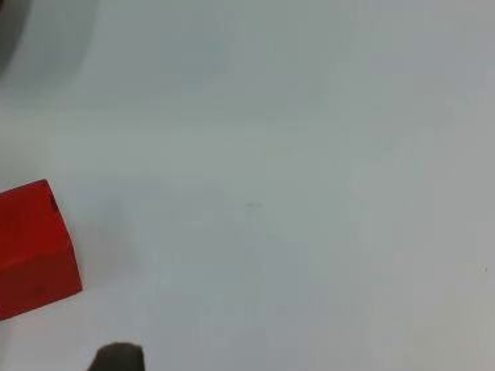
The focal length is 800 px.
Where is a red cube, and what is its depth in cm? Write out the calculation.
Pixel: (21, 247)
Edges: (3, 192), (41, 306)
Span in pixels = sqrt((41 - 3)^2 + (306 - 192)^2) = 120 px
True span: about 6.6 cm
Distance from the camera = focal length * true span / span in pixels = 800 * 6.6 / 120 = 44.0 cm
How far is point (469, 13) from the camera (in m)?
0.591
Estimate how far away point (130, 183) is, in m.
0.499
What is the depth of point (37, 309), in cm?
44.4
